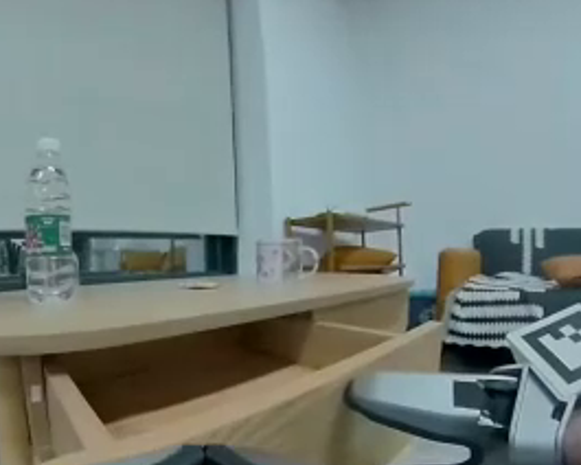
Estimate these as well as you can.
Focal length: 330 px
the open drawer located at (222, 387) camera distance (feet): 1.2
